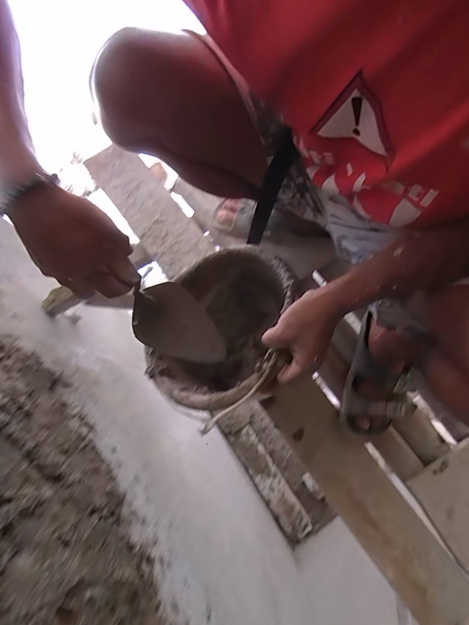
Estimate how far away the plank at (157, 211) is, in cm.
69.4
